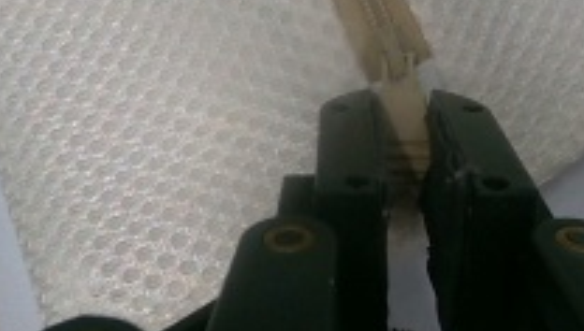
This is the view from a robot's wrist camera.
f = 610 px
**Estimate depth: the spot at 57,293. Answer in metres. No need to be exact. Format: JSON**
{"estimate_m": 0.11}

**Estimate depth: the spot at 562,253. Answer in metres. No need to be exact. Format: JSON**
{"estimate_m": 0.07}

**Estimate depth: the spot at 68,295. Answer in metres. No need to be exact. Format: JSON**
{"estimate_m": 0.11}

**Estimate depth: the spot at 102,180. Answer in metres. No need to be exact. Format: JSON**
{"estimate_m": 0.11}

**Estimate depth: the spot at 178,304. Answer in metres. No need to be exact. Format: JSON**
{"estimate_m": 0.10}

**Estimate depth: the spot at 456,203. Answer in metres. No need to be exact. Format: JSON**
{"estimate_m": 0.08}

